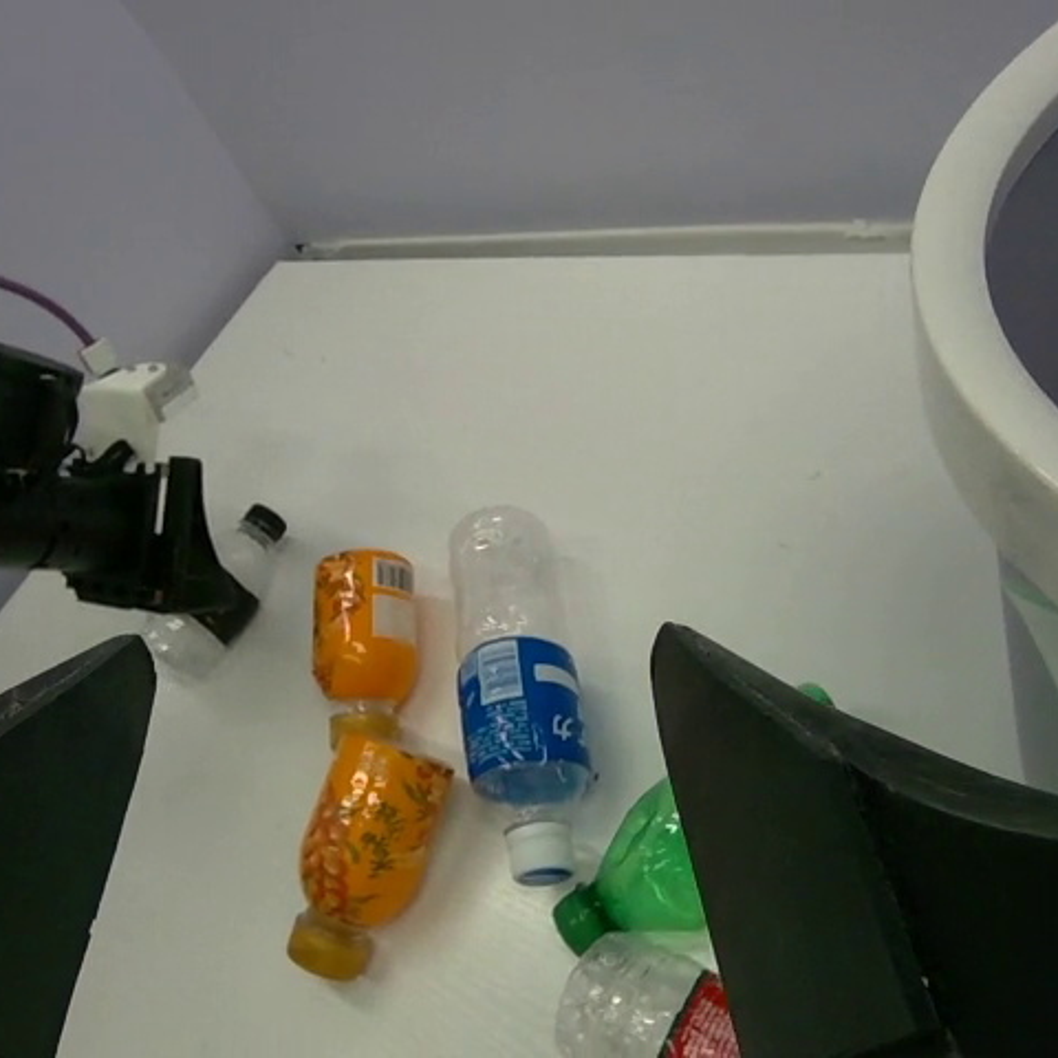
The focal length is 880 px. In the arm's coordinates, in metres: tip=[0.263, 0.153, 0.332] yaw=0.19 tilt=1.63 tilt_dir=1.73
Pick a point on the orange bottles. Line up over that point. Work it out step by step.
Orange bottles: at (364, 629)
Going straight down, the gripper lands at: (745, 1056)
Error right in the image ≈ -0.148 m
Error up in the image ≈ 0.218 m
Image right, in the arm's axes = (cos(yaw), sin(yaw)) = (cos(0.19), sin(0.19)) = (0.982, 0.189)
Image up, in the arm's axes = (-sin(yaw), cos(yaw)) = (-0.189, 0.982)
Move = error right × image right + error up × image up = -0.148 × (0.982, 0.189) + 0.218 × (-0.189, 0.982) = (-0.187, 0.186) m
Target = tip + move = (0.263, 0.153) + (-0.187, 0.186) = (0.076, 0.339) m
Length of the move = √((-0.187)² + 0.186²) = 0.264 m
Lined up before the move (within 0.02 m)? 0.264 ≥ 0.02, so no
